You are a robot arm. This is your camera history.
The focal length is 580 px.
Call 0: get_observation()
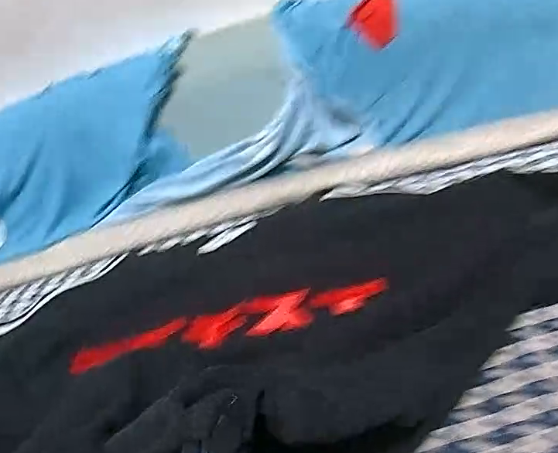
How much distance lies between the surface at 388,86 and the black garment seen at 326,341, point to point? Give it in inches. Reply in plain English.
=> Close to 11.7 inches.
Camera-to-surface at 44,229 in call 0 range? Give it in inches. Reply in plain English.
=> It's about 22.1 inches away.
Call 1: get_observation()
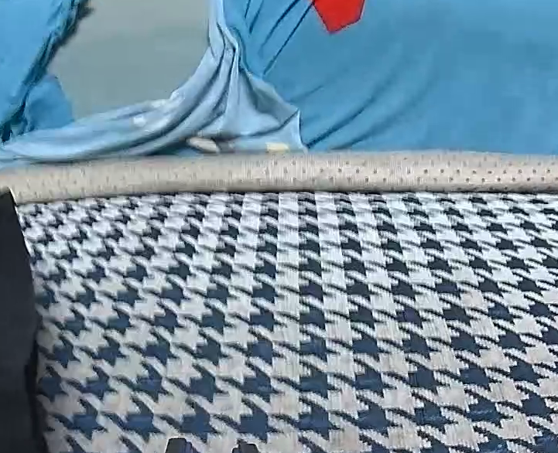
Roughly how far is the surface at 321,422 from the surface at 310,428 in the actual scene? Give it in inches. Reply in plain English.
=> ~0.2 inches
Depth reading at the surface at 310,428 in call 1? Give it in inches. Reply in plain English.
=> The surface at 310,428 in call 1 sits about 8.9 inches away.
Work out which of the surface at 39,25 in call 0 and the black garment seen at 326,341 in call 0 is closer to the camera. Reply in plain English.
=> The black garment seen at 326,341 in call 0 is closer to the camera.
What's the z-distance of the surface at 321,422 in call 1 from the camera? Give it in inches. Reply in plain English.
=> Roughly 9.0 inches.
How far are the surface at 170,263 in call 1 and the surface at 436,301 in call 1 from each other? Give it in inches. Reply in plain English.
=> roughly 5.9 inches
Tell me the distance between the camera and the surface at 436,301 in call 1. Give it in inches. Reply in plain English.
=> Its depth is about 11.6 inches.
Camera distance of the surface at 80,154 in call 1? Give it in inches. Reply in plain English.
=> 16.7 inches from the camera.
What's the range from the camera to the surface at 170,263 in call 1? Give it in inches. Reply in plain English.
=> It's roughly 13.0 inches from the lens.
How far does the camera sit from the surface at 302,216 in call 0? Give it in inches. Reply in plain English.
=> Estimated at 17.8 inches.
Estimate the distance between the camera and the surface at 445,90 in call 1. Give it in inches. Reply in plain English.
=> The camera is 17.3 inches from the surface at 445,90 in call 1.
